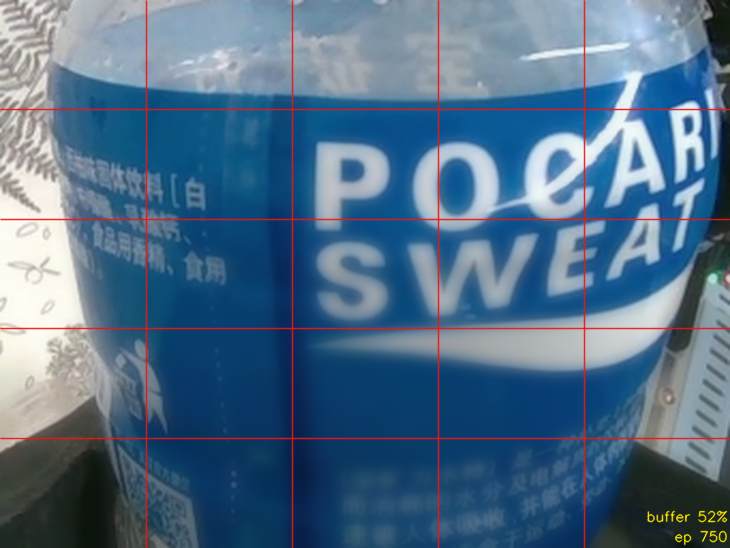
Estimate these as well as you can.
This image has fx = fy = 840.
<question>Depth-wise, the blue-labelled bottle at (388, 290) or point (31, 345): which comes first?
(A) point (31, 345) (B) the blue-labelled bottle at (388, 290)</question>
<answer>B</answer>
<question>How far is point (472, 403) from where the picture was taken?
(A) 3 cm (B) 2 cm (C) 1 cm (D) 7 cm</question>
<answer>D</answer>
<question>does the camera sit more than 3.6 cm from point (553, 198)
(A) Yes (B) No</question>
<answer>A</answer>
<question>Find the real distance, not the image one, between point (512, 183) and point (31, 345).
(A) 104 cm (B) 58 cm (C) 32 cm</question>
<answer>C</answer>
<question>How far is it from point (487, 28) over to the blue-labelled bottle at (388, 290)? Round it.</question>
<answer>2 cm</answer>
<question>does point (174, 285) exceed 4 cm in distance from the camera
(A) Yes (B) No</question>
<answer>A</answer>
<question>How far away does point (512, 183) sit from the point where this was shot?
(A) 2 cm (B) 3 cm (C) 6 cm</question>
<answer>C</answer>
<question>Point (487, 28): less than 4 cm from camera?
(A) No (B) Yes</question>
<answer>A</answer>
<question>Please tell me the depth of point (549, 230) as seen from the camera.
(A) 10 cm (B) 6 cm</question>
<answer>B</answer>
